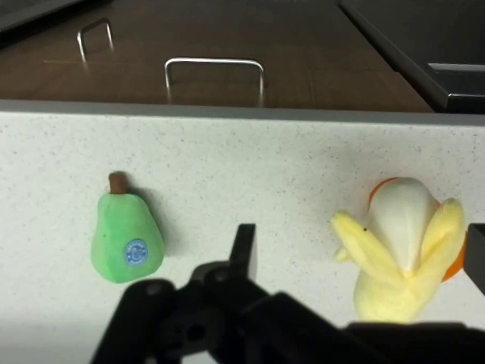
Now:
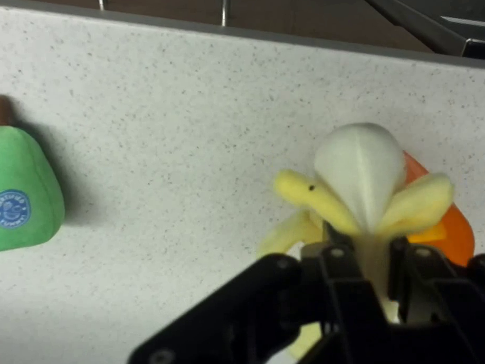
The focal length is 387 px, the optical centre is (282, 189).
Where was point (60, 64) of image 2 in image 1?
[162, 148]
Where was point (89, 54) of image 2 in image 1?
[182, 140]
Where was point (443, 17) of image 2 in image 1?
[430, 64]
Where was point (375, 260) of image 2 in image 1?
moved
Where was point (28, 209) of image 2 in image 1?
[146, 251]
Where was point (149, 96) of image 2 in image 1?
[223, 163]
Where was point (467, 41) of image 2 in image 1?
[449, 95]
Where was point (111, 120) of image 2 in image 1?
[195, 181]
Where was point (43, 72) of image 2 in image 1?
[149, 154]
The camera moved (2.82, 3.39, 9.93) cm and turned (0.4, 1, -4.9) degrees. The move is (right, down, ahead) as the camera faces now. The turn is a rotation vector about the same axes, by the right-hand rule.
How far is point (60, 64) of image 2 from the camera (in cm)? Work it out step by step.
Match in image 1: (162, 148)
Lens distortion: small
With the camera's turn undone = (162, 148) rotated by (-0.4, -1, 4.9) degrees = (159, 140)
Shift in x = 159 - 60 = 99 px
Pixels from centre = 159 - 282 = -123 px
Depth = (focal length * move right - pixels from centre * move ahead) / shift = (387 * 2.82 - (-123) * 9.93) / 99 = (1091.34 - (-1221.39)) / 99 = 2312.73 / 99 = 23.4 cm
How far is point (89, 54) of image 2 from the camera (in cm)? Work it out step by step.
Match in image 1: (182, 140)
Lens distortion: small
With the camera's turn undone = (182, 140) rotated by (-0.4, -1, 4.9) degrees = (179, 134)
Shift in x = 179 - 89 = 90 px
Pixels from centre = 179 - 282 = -103 px
Depth = (focal length * move right - pixels from centre * move ahead) / shift = (387 * 2.82 - (-103) * 9.93) / 90 = (1091.34 - (-1022.79)) / 90 = 2114.13 / 90 = 23.5 cm
